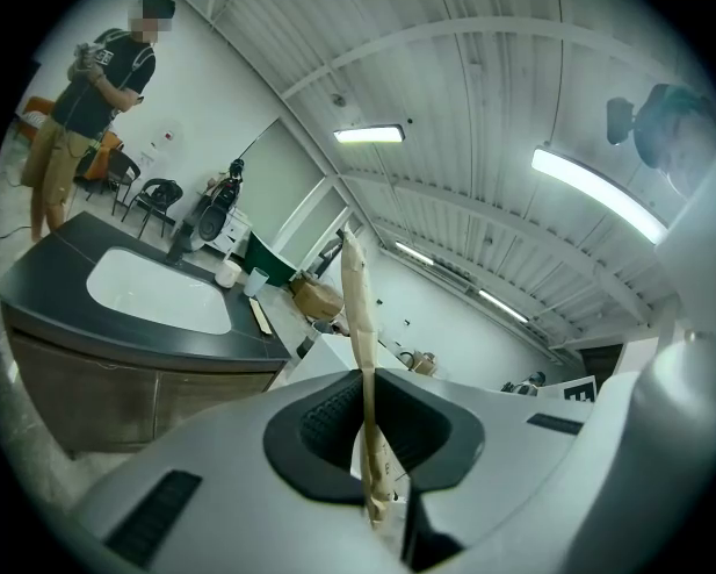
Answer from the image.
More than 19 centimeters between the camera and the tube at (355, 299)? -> No
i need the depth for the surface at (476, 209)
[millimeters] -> 1875 millimeters, roughly.
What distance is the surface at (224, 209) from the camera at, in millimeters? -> The depth is 1844 millimeters.
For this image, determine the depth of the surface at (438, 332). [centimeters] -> Depth: 459.9 centimeters.
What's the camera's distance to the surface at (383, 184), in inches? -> Somewhere near 110.2 inches.
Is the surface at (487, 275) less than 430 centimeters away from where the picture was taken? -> Yes
